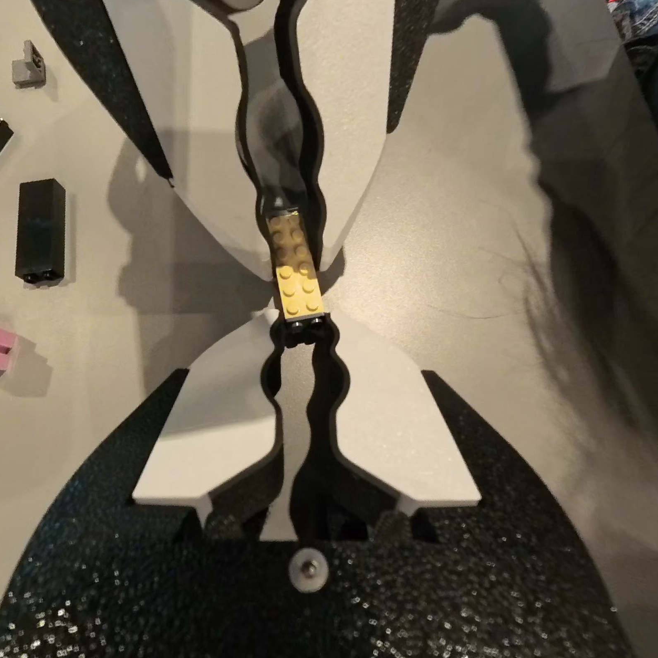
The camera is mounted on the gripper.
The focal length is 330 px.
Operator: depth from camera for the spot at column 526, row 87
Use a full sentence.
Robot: In this image, the depth of the spot at column 526, row 87 is roughly 19.6 centimetres.
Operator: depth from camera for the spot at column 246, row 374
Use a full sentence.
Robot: In this image, the depth of the spot at column 246, row 374 is roughly 9.2 centimetres.
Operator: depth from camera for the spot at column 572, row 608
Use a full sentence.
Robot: In this image, the depth of the spot at column 572, row 608 is roughly 5.1 centimetres.
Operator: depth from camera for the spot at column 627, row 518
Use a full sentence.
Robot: In this image, the depth of the spot at column 627, row 518 is roughly 13.4 centimetres.
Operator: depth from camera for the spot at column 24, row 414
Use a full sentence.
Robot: In this image, the depth of the spot at column 24, row 414 is roughly 12.6 centimetres.
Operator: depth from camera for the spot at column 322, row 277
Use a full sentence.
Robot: In this image, the depth of the spot at column 322, row 277 is roughly 15.4 centimetres.
